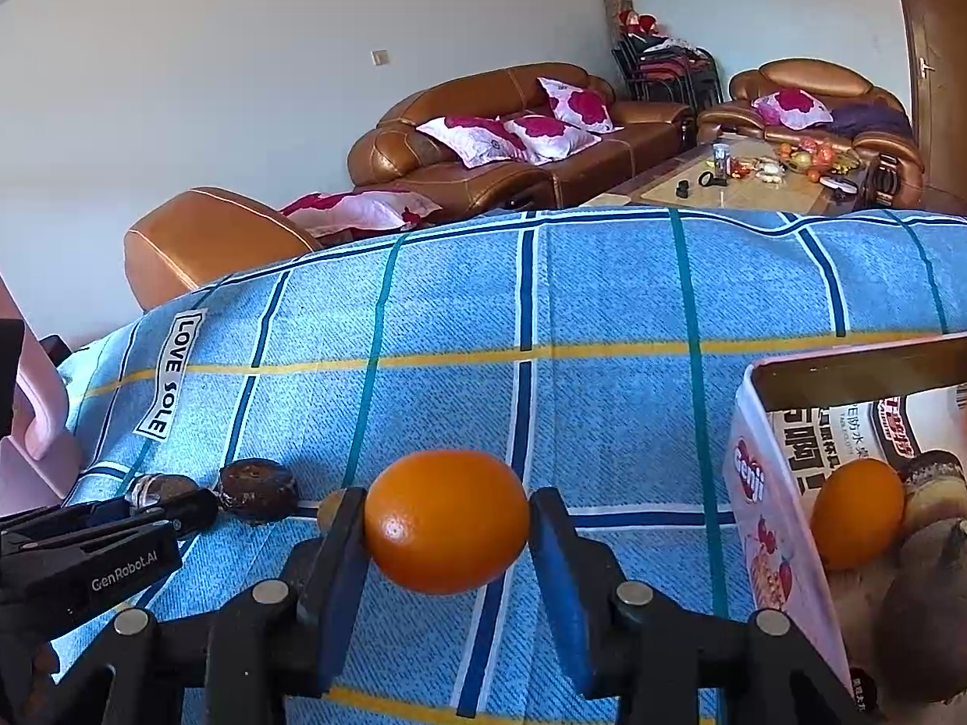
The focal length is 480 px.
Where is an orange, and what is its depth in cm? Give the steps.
Position in the image: (446, 520)
Endpoints: (364, 525), (528, 518)
Size in pixels = √((528 - 364)² + (525 - 518)²) = 164 px
Real size ≈ 3.8 cm
Distance = focal length × real size / size in pixels = 480 × 3.8 / 164 = 11.1 cm
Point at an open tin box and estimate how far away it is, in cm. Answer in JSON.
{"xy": [777, 456], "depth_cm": 11.1}
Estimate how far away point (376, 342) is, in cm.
24.7
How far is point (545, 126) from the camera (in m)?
2.167
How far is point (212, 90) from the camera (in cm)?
170.4
